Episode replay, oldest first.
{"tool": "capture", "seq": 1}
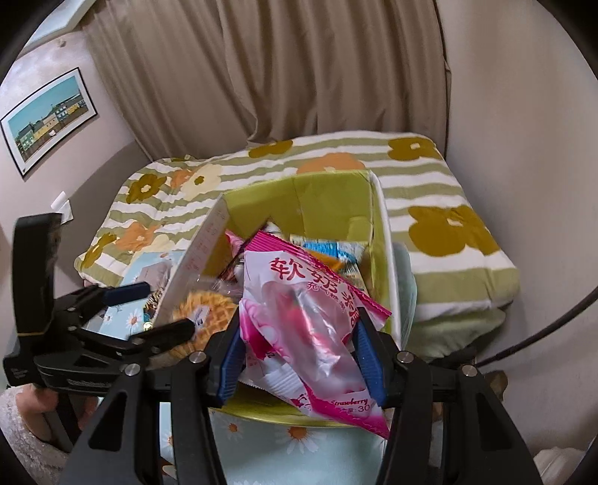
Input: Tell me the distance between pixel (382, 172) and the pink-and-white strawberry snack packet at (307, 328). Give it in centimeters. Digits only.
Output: 86.3
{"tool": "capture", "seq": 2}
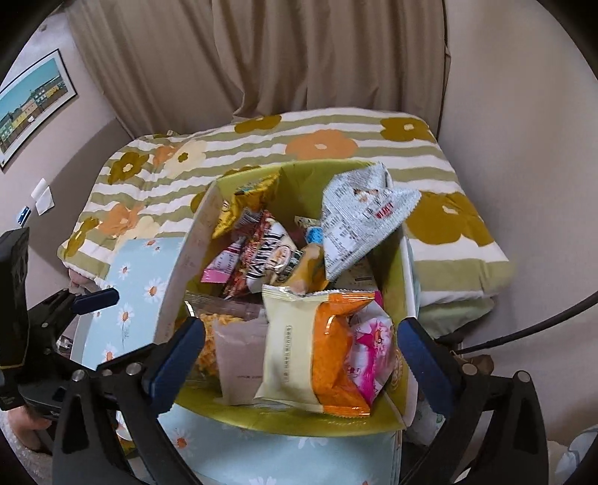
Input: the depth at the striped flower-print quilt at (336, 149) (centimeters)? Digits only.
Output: 82.6
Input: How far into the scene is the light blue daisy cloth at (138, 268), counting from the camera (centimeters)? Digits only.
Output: 43.5
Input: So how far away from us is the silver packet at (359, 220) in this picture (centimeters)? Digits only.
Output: 20.6
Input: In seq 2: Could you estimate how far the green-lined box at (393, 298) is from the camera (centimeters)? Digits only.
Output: 23.0
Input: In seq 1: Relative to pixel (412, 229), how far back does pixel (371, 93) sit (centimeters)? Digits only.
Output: 44.3
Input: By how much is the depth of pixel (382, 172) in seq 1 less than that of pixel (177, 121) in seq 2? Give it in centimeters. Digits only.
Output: 49.1
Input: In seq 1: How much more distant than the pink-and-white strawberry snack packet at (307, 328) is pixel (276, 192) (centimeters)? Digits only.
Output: 27.0
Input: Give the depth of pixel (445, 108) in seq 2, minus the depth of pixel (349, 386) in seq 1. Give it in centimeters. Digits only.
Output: 75.6
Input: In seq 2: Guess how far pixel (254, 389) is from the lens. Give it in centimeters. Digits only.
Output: 19.1
